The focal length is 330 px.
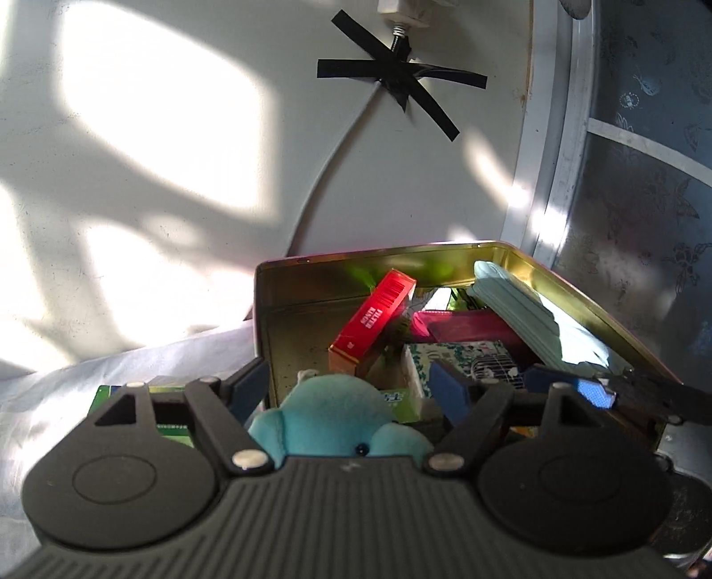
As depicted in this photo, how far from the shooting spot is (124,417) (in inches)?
3.04

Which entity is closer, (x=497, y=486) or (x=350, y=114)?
(x=497, y=486)

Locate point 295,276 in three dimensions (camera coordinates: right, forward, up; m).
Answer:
(-0.052, 0.330, 0.010)

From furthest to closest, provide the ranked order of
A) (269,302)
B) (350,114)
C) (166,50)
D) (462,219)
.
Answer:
(462,219)
(269,302)
(350,114)
(166,50)

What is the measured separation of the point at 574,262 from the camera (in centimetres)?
44.9

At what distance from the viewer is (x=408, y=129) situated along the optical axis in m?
0.332

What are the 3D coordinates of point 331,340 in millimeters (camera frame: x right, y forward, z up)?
(-15, 323, -53)

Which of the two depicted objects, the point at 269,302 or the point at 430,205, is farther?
the point at 430,205

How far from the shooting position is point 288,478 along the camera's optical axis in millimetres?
51

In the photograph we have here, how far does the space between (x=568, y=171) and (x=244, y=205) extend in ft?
1.511

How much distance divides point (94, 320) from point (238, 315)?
160 millimetres

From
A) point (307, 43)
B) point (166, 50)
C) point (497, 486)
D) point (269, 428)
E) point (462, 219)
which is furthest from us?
point (462, 219)

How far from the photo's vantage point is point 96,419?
0.065 meters

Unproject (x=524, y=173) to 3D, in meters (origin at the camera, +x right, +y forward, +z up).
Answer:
(0.275, 0.443, 0.176)

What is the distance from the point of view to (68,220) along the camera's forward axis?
0.207m

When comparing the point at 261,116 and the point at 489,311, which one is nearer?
the point at 261,116

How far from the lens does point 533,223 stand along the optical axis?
475 millimetres

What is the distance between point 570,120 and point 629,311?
302mm

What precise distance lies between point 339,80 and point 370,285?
0.218m

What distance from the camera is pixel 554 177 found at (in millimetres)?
431

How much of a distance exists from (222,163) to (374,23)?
20.1cm

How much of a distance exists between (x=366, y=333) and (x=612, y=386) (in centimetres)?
17.0

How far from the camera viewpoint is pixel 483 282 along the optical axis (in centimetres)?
30.2
